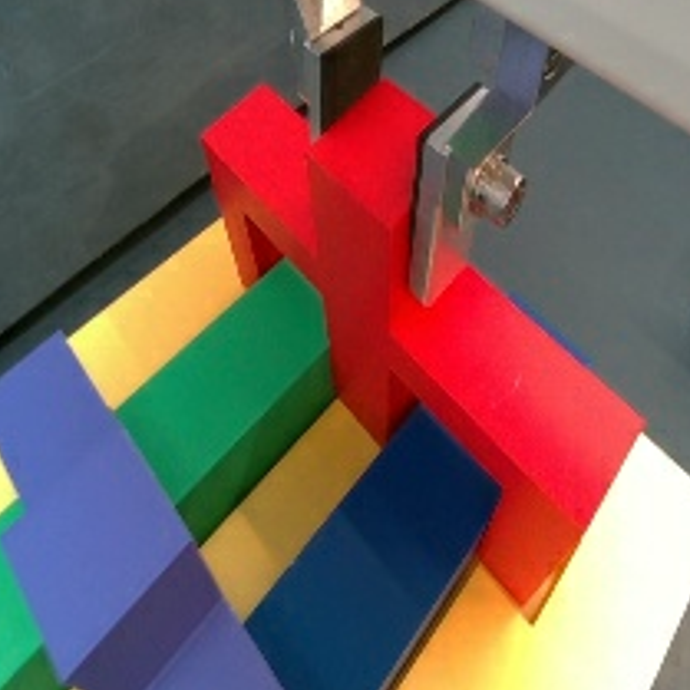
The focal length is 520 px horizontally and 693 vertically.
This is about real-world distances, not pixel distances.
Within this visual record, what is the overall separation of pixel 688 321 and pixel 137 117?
0.347 meters

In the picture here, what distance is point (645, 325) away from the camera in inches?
11.77

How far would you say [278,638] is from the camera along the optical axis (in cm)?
14.6

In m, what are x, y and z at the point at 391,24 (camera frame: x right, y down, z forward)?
(0.038, -0.198, 0.417)

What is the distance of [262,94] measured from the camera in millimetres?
191

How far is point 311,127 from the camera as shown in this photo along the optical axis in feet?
0.443

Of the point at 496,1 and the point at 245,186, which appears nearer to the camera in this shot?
the point at 496,1

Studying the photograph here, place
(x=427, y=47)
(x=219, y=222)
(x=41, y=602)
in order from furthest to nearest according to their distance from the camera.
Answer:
(x=427, y=47) > (x=219, y=222) > (x=41, y=602)

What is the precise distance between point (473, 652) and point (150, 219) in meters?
0.275

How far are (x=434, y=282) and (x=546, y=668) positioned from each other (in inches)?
4.25

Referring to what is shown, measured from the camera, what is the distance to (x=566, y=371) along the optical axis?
0.138 metres

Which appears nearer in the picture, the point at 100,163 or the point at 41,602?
the point at 41,602

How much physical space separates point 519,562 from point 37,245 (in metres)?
0.282

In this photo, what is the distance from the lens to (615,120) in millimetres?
387

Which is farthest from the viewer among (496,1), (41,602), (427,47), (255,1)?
(427,47)

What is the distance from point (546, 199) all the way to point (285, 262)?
219 mm

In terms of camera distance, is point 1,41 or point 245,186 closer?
point 245,186

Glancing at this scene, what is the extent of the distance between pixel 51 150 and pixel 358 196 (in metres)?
0.250

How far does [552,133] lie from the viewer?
0.379 m

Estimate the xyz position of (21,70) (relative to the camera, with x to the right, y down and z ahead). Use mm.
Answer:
(-181, -115, 286)

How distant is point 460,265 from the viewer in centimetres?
13.7

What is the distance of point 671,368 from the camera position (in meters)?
0.286

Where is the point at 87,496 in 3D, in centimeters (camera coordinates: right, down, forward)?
(-5.7, 2.5, 11.6)
